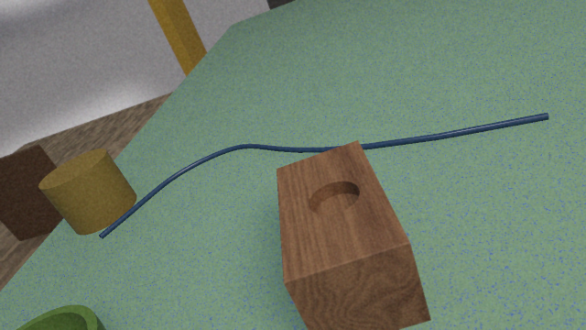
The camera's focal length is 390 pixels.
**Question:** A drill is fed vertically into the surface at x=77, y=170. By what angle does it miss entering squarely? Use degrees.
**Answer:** About 1°.

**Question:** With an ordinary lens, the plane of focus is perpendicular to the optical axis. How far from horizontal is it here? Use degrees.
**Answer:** About 62°.

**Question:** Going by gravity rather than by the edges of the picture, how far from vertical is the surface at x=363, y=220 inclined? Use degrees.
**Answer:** About 90°.

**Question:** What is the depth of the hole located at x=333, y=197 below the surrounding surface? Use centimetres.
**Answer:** About 0.8 cm.

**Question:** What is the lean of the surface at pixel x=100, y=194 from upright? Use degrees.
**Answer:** About 0°.

